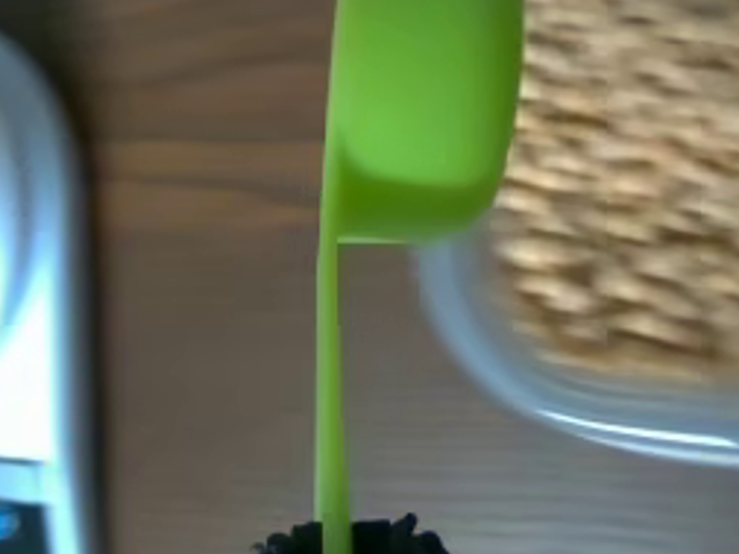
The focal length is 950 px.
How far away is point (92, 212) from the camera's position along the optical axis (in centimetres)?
33.2

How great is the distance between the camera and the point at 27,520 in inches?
12.62

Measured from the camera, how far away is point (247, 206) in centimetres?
30.5

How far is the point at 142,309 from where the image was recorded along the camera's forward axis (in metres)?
0.323

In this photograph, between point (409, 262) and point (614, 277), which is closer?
point (614, 277)

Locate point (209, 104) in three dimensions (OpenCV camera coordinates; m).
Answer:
(-0.053, -0.057, 0.311)

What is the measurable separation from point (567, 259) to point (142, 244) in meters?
0.169

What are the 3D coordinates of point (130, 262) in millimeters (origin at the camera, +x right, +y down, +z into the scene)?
(-83, -5, 325)

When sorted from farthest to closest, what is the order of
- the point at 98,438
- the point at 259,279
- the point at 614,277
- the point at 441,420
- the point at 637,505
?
1. the point at 98,438
2. the point at 259,279
3. the point at 441,420
4. the point at 637,505
5. the point at 614,277

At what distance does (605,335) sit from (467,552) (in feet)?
0.335

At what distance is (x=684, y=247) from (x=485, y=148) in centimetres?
9.0

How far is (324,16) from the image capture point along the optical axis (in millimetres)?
293

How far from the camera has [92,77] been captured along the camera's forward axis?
0.332 metres

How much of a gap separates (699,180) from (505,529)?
0.117 metres

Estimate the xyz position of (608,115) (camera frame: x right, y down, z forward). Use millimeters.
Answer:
(50, -34, 204)

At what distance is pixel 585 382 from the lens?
0.194 metres

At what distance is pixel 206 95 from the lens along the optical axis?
312 millimetres

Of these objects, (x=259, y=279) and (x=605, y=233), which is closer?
(x=605, y=233)

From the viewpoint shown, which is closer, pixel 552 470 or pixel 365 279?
pixel 552 470

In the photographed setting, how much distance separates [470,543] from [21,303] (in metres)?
0.166

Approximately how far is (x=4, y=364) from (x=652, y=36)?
23.2cm

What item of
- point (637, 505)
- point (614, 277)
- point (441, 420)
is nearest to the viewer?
point (614, 277)

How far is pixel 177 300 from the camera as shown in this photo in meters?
0.317
